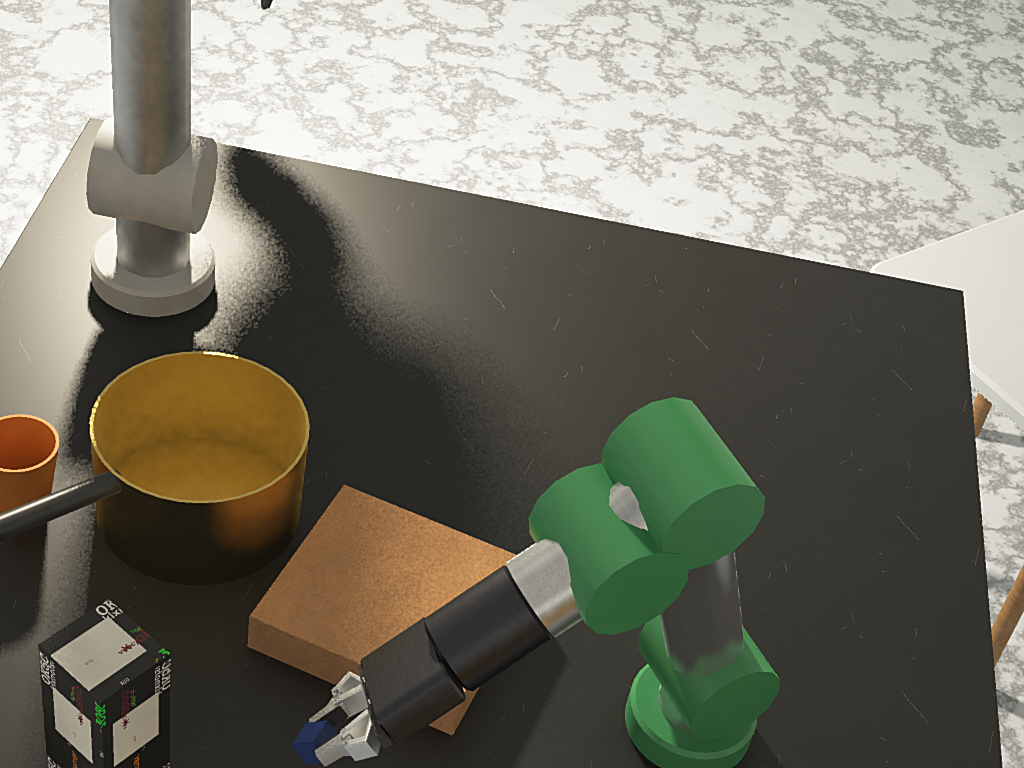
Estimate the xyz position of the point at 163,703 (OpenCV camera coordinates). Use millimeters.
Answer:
(-270, 248, 1341)

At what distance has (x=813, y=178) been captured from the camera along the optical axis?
3.314 metres

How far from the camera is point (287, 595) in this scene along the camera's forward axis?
1555 millimetres

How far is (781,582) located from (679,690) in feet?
0.911

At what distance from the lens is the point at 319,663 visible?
153.4cm

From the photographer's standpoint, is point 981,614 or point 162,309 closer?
point 981,614

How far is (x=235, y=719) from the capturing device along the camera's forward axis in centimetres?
150.3

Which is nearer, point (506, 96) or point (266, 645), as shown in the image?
point (266, 645)

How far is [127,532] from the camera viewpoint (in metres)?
1.579

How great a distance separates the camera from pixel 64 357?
180.4cm

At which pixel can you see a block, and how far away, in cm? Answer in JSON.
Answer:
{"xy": [312, 740], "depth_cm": 129.7}

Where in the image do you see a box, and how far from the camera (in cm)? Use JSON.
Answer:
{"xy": [366, 587], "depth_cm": 157.5}

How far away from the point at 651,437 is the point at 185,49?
27.41 inches

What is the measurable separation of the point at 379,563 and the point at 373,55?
2.001 m

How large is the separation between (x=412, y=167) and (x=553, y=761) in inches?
71.35

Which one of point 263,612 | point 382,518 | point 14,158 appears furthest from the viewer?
point 14,158

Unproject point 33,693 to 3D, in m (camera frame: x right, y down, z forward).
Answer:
(-0.413, 0.267, 1.494)

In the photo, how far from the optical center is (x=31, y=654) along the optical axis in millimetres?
1524

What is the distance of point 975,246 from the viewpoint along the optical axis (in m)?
2.423
